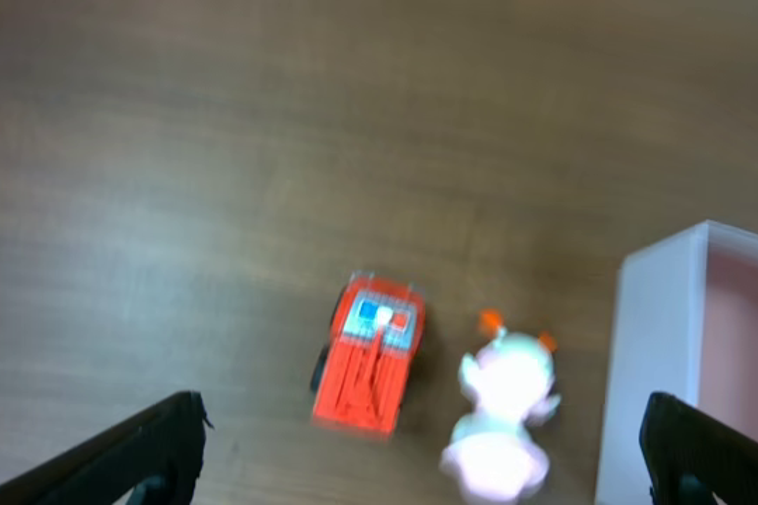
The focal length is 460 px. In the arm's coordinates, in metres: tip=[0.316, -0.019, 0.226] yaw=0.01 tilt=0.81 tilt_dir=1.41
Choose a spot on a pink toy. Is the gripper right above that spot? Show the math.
Pink toy: pixel (499, 465)
Going straight down, the gripper lands at: (372, 413)
Error right in the picture ≈ 0.079 m
Error up in the picture ≈ -0.029 m
Picture right, in the arm's axes = (cos(yaw), sin(yaw)) = (cos(0.01), sin(0.01)) = (1.000, 0.010)
Picture up, in the arm's axes = (-sin(yaw), cos(yaw)) = (-0.010, 1.000)
Move = error right × picture right + error up × picture up = 0.079 × (1.000, 0.010) + (-0.029) × (-0.010, 1.000) = (0.079, -0.028) m
Goal = tip + move = (0.316, -0.019) + (0.079, -0.028) = (0.395, -0.047) m
Distance to move = √(0.079² + (-0.028)²) = 0.084 m
Lined up (within 0.02 m)? 0.084 ≥ 0.02, so no
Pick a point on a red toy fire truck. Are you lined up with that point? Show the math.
Red toy fire truck: pixel (358, 383)
Going straight down, the gripper lands at: (372, 413)
Error right in the picture ≈ -0.008 m
Error up in the picture ≈ 0.016 m
Picture right, in the arm's axes = (cos(yaw), sin(yaw)) = (cos(0.01), sin(0.01)) = (1.000, 0.010)
Picture up, in the arm's axes = (-sin(yaw), cos(yaw)) = (-0.010, 1.000)
Move = error right × picture right + error up × picture up = -0.008 × (1.000, 0.010) + 0.016 × (-0.010, 1.000) = (-0.008, 0.016) m
Goal = tip + move = (0.316, -0.019) + (-0.008, 0.016) = (0.308, -0.003) m
Distance to move = √((-0.008)² + 0.016²) = 0.018 m
Lined up (within 0.02 m)? 0.018 < 0.02, so yes
